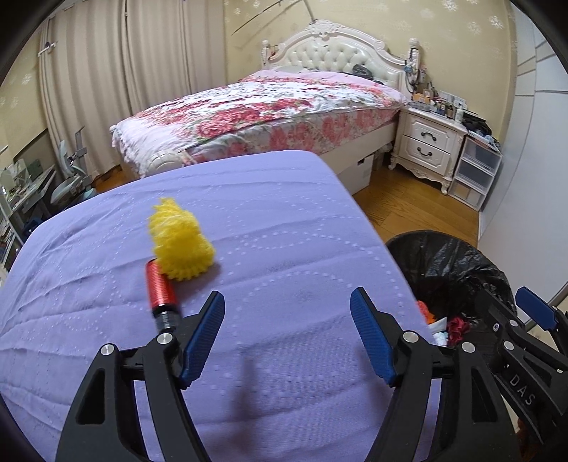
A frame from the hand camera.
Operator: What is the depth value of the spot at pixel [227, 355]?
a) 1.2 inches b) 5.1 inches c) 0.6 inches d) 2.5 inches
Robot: b) 5.1 inches
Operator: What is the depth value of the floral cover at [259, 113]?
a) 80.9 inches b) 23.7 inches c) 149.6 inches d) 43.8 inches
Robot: b) 23.7 inches
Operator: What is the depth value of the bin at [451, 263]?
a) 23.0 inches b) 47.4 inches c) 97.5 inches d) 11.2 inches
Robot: d) 11.2 inches
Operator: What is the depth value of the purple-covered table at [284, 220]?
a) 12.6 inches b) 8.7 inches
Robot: b) 8.7 inches
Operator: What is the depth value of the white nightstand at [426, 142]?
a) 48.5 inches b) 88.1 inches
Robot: a) 48.5 inches
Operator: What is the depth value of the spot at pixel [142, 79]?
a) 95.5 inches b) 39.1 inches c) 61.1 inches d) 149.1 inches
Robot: c) 61.1 inches
